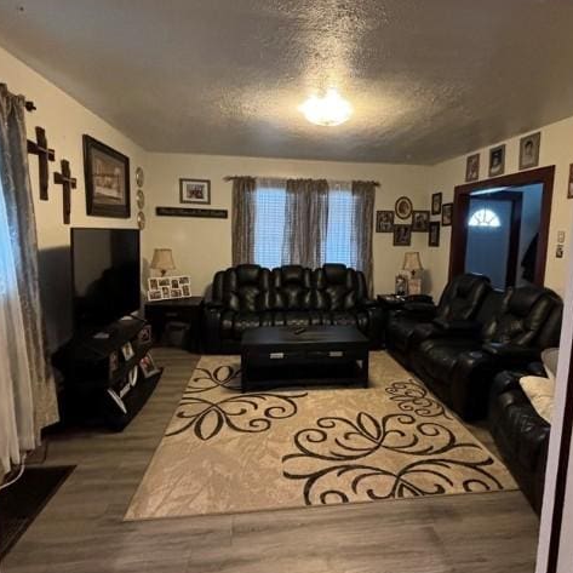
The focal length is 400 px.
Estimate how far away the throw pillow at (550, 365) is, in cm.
223.4
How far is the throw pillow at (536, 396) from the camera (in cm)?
217.4
